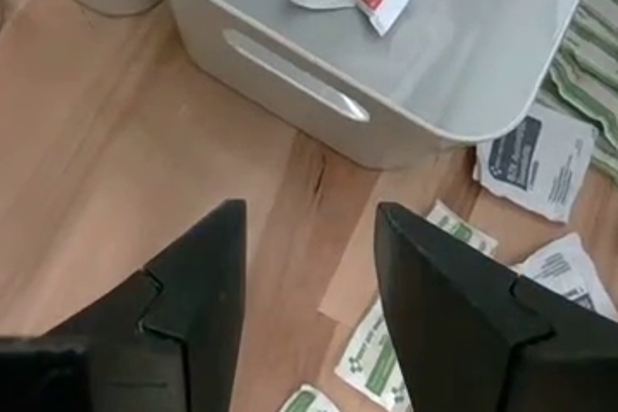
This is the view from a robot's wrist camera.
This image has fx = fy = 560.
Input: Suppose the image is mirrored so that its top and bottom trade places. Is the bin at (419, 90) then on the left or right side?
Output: right
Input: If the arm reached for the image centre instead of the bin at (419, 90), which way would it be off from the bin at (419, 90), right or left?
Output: left
